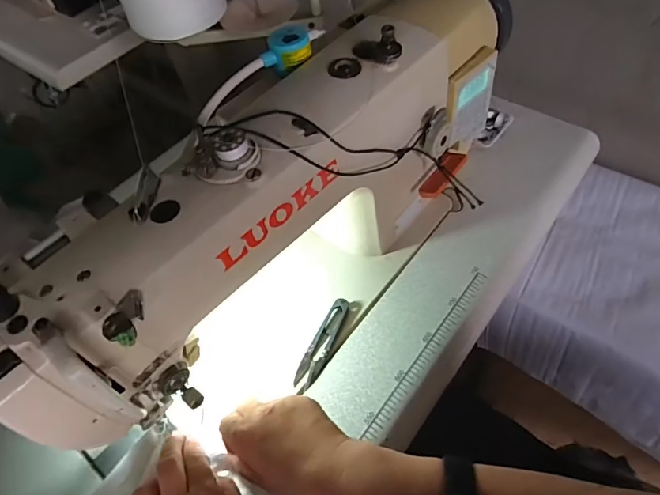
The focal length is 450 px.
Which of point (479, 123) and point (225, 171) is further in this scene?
point (479, 123)

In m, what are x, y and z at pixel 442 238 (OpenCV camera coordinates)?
(0.140, -0.011, 0.554)

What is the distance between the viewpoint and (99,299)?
11.51 inches

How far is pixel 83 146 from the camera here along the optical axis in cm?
197.2

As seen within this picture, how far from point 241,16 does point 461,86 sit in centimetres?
47.1

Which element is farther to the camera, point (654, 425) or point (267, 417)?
point (654, 425)

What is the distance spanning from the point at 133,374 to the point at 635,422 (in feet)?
2.51

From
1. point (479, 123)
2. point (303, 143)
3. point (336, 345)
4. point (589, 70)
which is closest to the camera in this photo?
point (303, 143)

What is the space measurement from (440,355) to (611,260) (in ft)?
1.49

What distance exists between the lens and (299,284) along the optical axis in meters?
0.53

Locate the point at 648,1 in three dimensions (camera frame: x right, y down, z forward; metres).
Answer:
(0.540, -0.415, 0.720)

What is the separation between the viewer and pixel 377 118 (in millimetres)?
400

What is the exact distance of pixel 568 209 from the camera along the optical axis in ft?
2.57

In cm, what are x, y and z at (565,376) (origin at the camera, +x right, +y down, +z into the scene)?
(40.1, 22.0, 75.1)

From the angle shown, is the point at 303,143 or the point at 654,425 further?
the point at 654,425

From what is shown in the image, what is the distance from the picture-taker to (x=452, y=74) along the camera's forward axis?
45.7 centimetres

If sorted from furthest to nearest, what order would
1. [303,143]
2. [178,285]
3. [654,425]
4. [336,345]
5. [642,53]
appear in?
[642,53], [654,425], [336,345], [303,143], [178,285]

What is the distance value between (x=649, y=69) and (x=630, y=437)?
0.65 m

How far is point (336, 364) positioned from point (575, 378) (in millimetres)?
488

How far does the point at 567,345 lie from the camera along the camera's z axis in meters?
0.69

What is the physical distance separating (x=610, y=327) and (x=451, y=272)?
0.33 m

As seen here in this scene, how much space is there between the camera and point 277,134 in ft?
1.18

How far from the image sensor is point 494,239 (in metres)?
0.55
